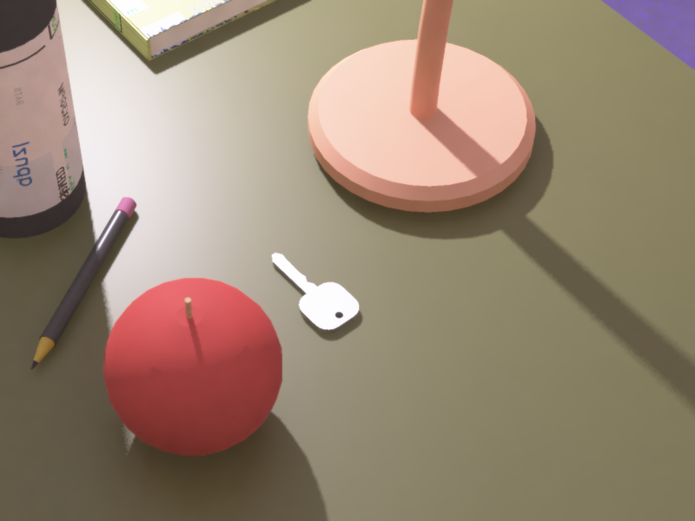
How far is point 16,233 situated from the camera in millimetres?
686

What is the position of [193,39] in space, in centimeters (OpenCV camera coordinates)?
(-8.3, -11.8, 78.2)

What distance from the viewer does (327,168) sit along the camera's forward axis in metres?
0.71

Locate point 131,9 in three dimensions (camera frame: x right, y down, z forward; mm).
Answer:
(-114, -133, 773)

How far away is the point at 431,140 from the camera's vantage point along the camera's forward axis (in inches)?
28.07

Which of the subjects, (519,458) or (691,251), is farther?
(691,251)

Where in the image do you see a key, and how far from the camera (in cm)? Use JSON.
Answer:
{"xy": [321, 300], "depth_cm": 66.6}

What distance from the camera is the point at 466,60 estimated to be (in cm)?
75.1

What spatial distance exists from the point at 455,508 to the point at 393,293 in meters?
0.12

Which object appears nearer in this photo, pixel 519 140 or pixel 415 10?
pixel 519 140

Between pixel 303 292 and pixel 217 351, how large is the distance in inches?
4.21

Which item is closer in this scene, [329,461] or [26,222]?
[329,461]

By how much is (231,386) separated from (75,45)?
0.921ft

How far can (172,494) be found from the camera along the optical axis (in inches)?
23.72

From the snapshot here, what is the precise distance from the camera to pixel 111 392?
1.922ft

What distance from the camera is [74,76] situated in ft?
2.50

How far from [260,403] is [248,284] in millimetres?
103

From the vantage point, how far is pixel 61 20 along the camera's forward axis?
2.589ft
